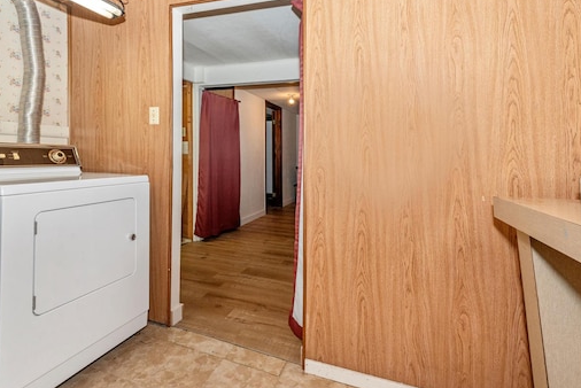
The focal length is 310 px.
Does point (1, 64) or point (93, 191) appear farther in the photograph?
point (1, 64)

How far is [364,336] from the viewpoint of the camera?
1592mm

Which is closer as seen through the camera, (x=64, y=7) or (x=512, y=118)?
(x=512, y=118)

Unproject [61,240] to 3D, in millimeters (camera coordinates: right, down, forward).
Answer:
(-1016, 204, 1337)

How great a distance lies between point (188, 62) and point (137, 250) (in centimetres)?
283

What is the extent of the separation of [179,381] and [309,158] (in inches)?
50.5

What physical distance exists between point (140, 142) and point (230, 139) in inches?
104

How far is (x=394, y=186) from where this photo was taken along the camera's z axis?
1.51m

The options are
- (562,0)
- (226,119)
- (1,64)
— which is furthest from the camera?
(226,119)

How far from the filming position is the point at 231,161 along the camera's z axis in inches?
182

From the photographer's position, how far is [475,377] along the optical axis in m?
1.47

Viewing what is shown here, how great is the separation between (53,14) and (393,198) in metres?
2.51

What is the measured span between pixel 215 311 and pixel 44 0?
7.98ft

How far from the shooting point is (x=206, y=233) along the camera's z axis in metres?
4.05

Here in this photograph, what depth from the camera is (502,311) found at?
1.43 meters

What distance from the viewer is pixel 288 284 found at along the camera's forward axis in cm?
280

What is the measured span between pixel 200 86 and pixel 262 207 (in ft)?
8.47

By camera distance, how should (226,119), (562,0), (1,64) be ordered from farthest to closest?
(226,119), (1,64), (562,0)

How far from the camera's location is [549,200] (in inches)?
50.0

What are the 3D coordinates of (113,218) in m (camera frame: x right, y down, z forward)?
(-0.94, 0.13, 1.60)

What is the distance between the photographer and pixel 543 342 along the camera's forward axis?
117 centimetres

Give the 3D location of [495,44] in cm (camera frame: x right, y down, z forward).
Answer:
(86, -64, 135)

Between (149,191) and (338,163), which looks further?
(149,191)
